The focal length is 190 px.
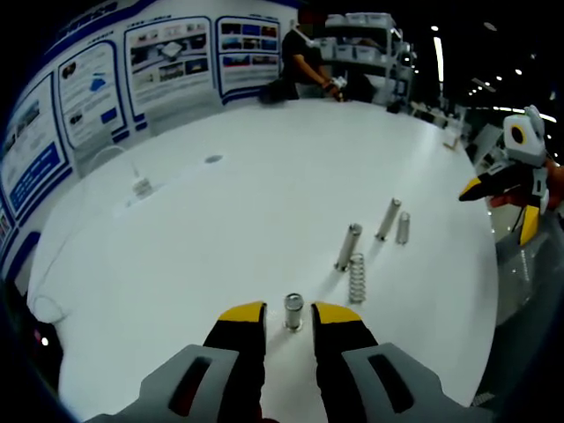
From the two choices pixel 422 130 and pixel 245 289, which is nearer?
pixel 245 289

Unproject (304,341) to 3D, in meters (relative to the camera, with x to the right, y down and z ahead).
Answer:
(0.016, 0.105, 0.131)

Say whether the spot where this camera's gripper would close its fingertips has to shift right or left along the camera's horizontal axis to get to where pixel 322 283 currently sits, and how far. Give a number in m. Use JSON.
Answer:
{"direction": "right", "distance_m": 0.033}

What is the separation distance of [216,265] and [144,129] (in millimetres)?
1985

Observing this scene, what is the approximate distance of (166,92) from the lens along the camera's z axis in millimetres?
1289

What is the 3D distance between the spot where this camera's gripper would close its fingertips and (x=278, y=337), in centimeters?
4.8

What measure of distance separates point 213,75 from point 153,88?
0.69 m

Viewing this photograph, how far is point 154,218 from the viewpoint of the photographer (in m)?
0.24

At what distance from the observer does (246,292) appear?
167mm

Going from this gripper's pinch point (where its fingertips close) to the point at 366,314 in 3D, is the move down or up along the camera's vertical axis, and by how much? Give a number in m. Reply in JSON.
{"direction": "down", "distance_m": 0.032}

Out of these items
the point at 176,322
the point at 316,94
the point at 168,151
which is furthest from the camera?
the point at 316,94

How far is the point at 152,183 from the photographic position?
0.33 m

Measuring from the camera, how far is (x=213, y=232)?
0.735 ft

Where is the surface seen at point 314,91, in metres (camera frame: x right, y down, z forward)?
(0.230, -1.002, 1.249)

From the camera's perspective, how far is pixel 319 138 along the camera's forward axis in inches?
18.71

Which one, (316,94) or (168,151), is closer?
(168,151)

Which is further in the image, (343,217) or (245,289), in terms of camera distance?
(343,217)

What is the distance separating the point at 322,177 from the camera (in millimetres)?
317

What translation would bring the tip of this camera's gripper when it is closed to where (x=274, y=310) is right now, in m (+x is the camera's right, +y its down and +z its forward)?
(-0.013, 0.026, 0.037)

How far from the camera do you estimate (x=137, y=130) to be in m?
1.27

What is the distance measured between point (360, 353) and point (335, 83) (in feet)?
4.96

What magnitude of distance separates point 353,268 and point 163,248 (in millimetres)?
229

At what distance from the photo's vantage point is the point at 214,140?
494 mm

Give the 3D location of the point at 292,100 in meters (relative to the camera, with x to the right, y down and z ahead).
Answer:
(0.047, -0.806, 1.132)

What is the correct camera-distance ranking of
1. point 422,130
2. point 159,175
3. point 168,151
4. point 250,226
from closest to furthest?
1. point 250,226
2. point 159,175
3. point 168,151
4. point 422,130

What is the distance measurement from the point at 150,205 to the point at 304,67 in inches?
51.92

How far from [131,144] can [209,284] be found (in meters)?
2.01
